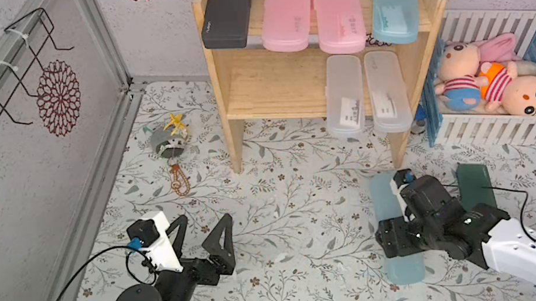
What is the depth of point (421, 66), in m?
0.79
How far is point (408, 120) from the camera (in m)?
0.86
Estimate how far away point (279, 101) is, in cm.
90.8
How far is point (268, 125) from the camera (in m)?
1.14
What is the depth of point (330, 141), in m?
1.10
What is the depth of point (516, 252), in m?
0.55
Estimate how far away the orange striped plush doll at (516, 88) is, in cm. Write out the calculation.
True size ≈ 13.6 cm
Opposite edges: (516, 61), (516, 115)
Apparent size = 115 − 61 = 54 px
Focal length ≈ 440 px
Distance from the camera = focal length × true size ÷ apparent size = 440 × 13.6 ÷ 54 = 110.8 cm
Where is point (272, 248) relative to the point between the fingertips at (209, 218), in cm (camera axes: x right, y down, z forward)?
8.7, 11.0, 20.3
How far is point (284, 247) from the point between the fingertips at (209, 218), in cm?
25.8
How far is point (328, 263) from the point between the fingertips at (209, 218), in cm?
30.5
